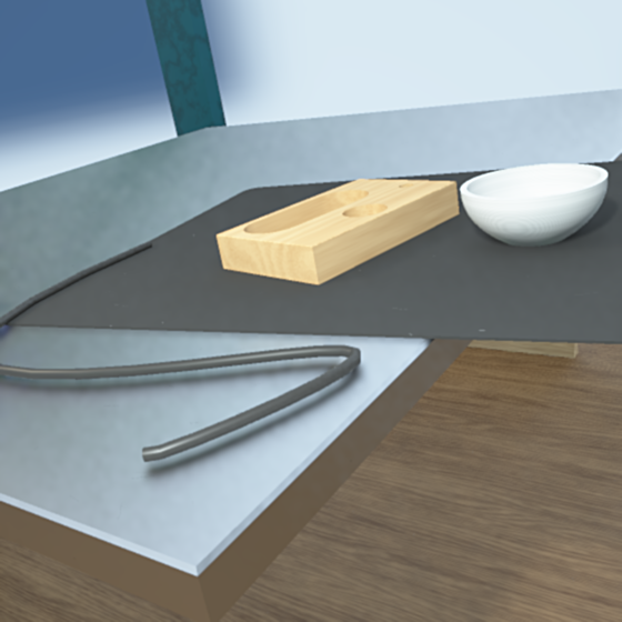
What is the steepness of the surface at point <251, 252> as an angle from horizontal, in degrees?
around 90°

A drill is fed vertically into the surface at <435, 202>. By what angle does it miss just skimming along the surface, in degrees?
around 0°

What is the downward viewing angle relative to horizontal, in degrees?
around 21°

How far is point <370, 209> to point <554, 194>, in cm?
around 16.0cm

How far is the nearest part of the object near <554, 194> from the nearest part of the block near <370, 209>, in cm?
around 4.4cm

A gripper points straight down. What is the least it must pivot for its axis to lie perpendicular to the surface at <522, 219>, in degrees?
around 71°

